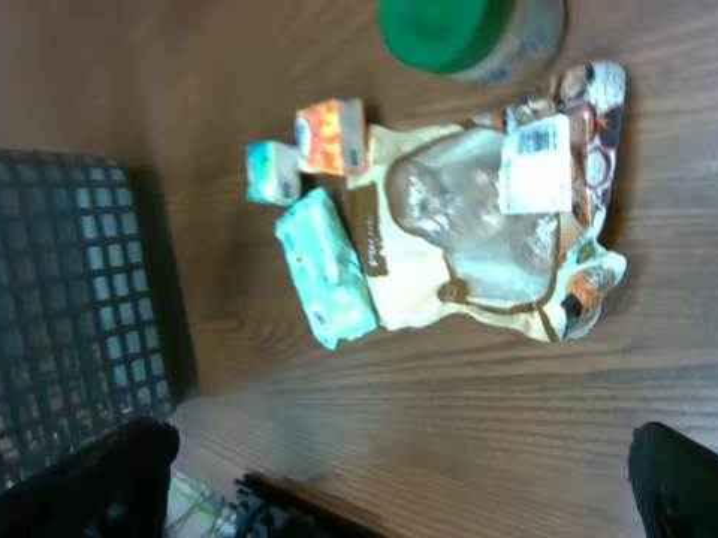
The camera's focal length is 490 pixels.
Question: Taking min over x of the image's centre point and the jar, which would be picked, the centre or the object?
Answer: The centre

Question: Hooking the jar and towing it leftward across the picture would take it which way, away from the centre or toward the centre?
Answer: Toward the centre

